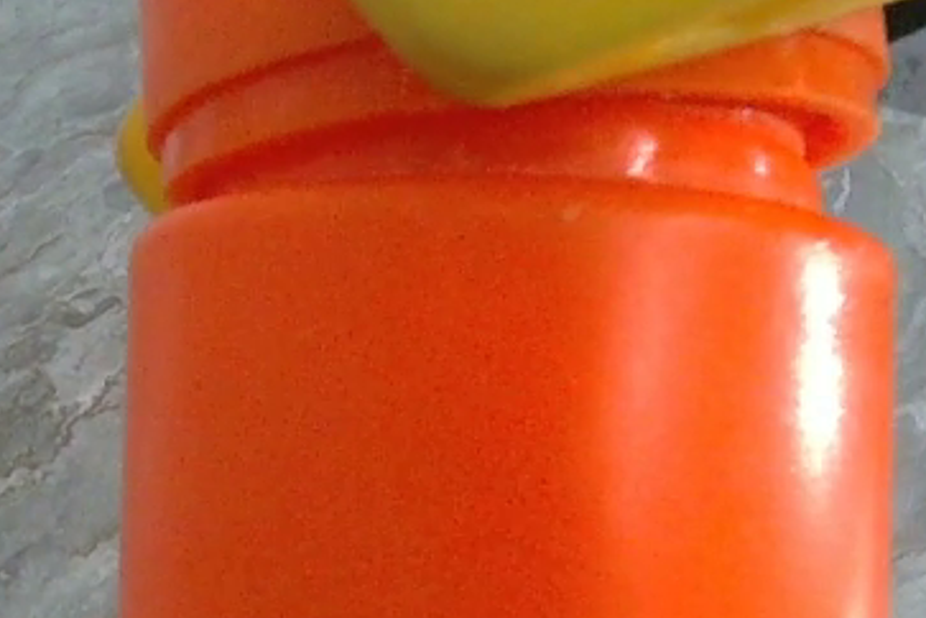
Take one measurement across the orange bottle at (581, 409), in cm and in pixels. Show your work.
Actual size ≈ 4.5 cm
Edge pixels: (130, 395), (890, 419)
Size in the image = sqrt((890 - 130)^2 + (419 - 395)^2) = 760 px
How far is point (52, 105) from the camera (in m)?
0.52
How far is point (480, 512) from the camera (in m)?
0.05
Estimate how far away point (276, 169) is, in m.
0.06
